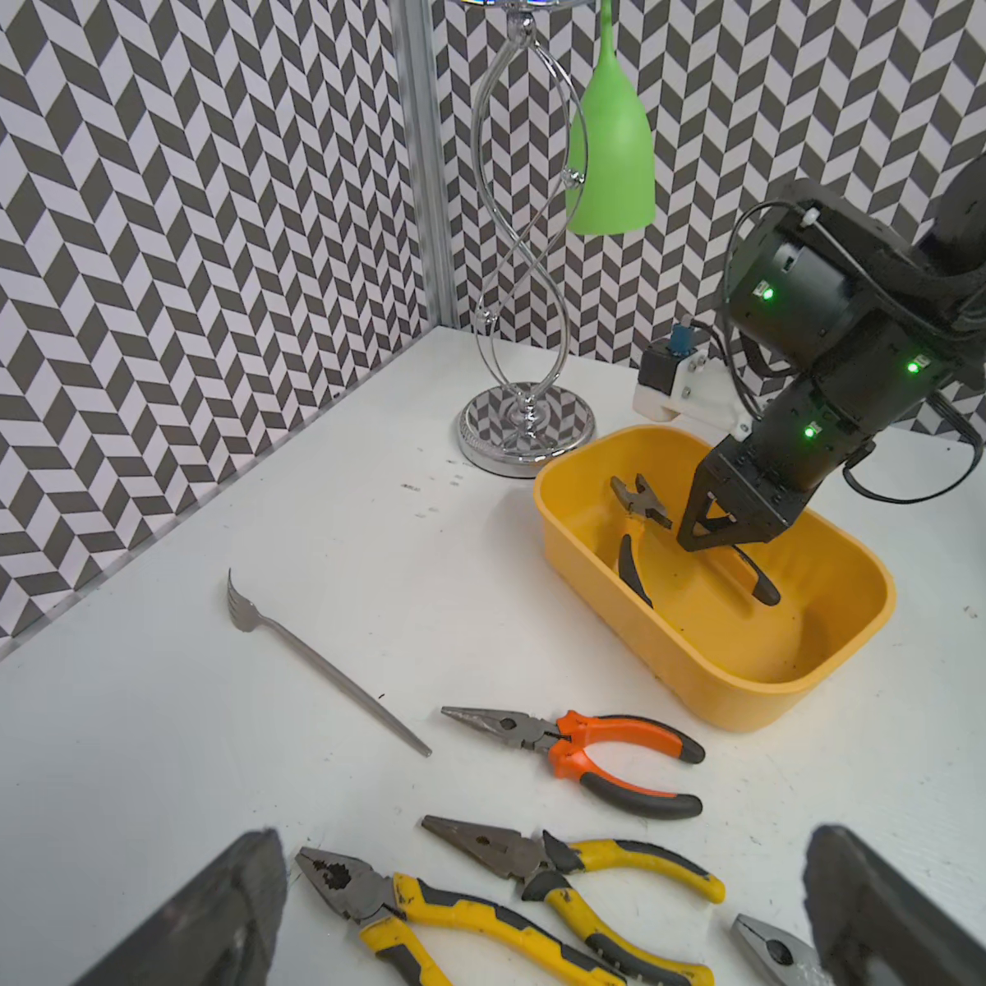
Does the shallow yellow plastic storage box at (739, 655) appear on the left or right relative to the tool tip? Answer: Right, no doubt.
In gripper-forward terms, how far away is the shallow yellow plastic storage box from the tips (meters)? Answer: 0.252 m more.
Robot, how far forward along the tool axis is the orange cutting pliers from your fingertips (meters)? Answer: 0.186 m forward.
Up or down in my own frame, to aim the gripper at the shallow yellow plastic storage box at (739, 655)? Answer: Move down.
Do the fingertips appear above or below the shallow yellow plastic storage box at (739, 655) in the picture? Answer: The fingertips appear below the shallow yellow plastic storage box at (739, 655) in the picture.
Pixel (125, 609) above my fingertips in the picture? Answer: Yes.
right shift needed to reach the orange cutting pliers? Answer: yes
